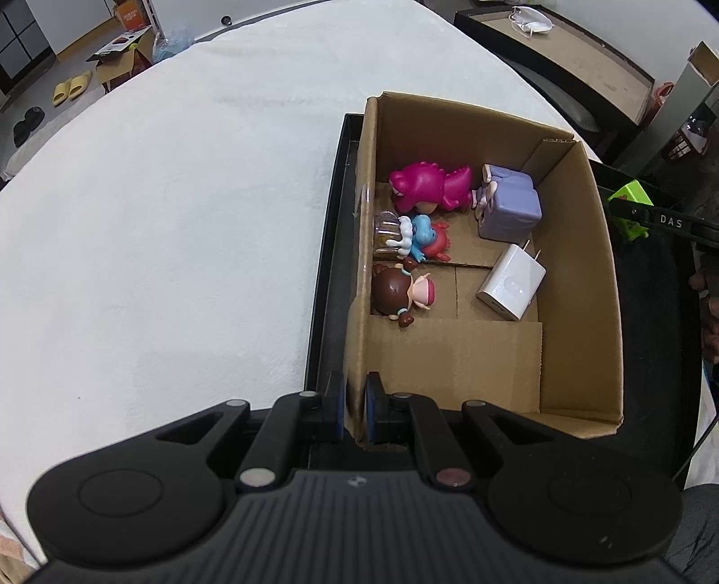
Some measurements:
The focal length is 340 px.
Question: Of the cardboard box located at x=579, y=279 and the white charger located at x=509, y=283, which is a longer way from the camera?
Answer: the white charger

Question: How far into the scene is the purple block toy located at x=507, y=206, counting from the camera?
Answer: around 8.2 in

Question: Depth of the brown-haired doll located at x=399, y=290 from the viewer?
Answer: around 8.3 in

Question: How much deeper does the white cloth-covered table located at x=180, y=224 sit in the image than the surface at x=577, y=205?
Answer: around 3.1 in

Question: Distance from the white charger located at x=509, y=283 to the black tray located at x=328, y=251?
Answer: around 5.2 in

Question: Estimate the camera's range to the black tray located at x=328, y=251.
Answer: around 9.3 in

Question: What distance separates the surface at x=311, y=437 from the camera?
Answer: around 3.7 in

